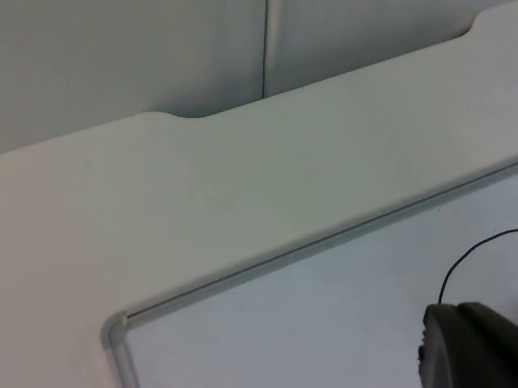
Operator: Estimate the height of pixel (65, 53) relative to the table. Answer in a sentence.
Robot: Its height is 0.09m.
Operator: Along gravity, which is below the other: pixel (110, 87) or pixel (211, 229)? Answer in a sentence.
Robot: Pixel (211, 229) is lower.
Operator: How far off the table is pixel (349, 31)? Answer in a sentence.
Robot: Its height is 0.02m.
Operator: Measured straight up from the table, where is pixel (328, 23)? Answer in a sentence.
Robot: It's 0.04m up.
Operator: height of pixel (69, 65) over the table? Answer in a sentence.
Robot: Its height is 0.08m.
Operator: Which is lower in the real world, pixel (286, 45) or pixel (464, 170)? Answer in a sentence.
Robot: It's pixel (464, 170).
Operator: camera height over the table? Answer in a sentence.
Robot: The camera is at 0.39m.
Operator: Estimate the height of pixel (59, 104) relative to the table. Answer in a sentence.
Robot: Its height is 0.03m.
